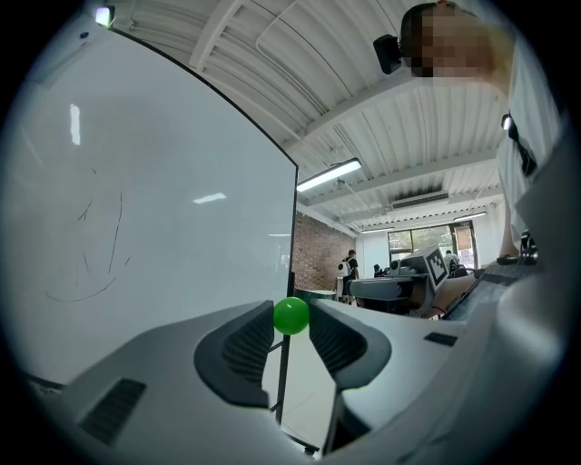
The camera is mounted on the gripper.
Give the depth of the small green ball-shaped magnet at pixel 292,316 relative to the camera. 9.8 centimeters
From where the camera is, is pixel 275,118 the more distant one compared to pixel 258,156? yes
Assess if pixel 220,137 is at a larger distance from the camera than pixel 343,109. no
